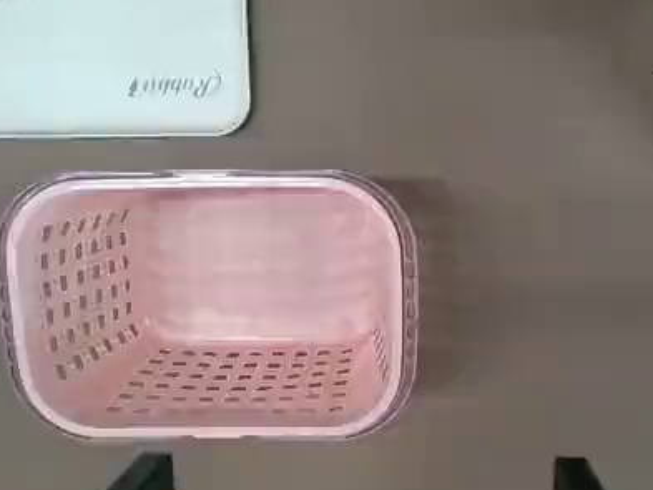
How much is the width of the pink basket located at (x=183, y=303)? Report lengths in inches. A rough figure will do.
8 inches
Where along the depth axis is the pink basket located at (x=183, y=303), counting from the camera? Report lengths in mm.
633 millimetres
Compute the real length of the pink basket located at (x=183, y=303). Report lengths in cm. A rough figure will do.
30 centimetres
